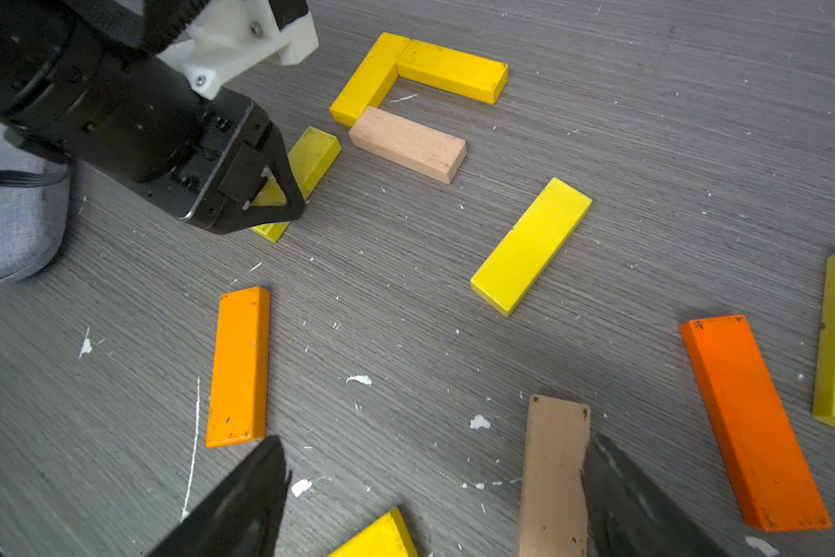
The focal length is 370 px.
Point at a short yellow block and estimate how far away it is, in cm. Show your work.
Position in the image: (473, 76)
Edge pixels: (446, 90), (457, 51)
Size in the image = sqrt((457 - 446)**2 + (90 - 51)**2) = 41 px
Actual size ~ 3.4 cm
Distance = focal length * actual size / size in the image = 370 * 3.4 / 41 = 30.7 cm
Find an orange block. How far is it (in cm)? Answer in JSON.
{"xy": [778, 495], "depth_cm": 16.7}
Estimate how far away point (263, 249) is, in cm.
28.1
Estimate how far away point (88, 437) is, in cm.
24.4
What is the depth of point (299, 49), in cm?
22.1
